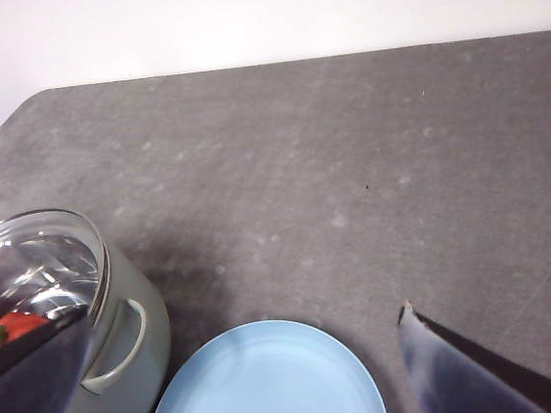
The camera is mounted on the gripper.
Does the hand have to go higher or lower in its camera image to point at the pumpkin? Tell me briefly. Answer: Down, in its own frame.
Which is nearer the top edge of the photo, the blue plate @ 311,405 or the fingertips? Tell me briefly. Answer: The fingertips are closer to the top edge than the blue plate @ 311,405.
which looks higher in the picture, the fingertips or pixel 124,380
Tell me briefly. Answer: In the picture, the fingertips appear higher than pixel 124,380.
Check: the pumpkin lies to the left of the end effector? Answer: Yep.
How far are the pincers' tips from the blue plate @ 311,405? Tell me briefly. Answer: The gap is 5.7 centimeters.
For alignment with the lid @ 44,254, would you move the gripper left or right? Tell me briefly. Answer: Easy: left.
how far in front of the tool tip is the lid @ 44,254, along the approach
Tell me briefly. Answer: Roughly 30.4 centimeters.
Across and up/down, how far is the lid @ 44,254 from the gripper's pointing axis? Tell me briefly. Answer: Go 20.8 centimeters left and 11.4 centimeters down.
